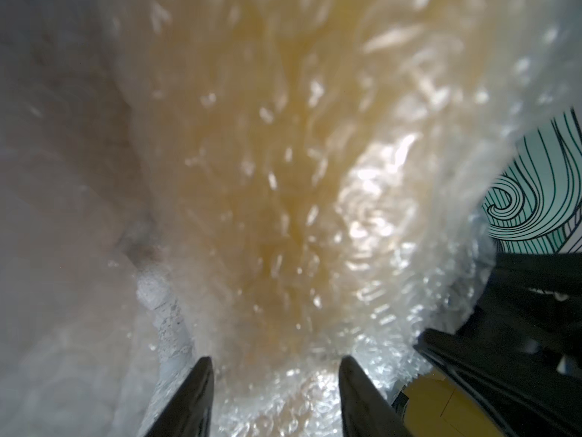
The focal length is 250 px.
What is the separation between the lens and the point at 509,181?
0.532 m

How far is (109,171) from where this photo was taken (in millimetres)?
83

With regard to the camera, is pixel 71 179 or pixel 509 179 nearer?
pixel 71 179

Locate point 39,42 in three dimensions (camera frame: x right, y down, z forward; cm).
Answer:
(-6.7, -4.4, 6.3)

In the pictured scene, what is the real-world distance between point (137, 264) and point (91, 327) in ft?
0.096

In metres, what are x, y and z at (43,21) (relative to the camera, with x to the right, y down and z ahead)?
(-0.065, -0.048, 0.062)

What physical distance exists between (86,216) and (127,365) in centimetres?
7.2

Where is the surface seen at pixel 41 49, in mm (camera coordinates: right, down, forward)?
(-67, -42, 63)

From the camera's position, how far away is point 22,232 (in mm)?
73

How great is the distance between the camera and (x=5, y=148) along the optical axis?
2.54 inches

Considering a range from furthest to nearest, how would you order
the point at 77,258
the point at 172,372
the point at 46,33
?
the point at 172,372 → the point at 77,258 → the point at 46,33

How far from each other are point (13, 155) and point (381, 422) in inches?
4.77

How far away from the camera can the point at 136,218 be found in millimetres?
94

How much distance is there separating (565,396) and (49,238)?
174mm

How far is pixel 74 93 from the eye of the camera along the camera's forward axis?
7.1cm

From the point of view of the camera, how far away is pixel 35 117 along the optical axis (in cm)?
6.7

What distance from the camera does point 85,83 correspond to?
0.234ft

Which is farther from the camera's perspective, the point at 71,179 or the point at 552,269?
the point at 552,269

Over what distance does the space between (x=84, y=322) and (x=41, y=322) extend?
0.043 ft

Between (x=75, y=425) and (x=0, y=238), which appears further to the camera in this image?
(x=75, y=425)

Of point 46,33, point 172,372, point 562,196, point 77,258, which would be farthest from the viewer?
point 562,196

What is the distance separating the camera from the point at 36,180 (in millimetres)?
71
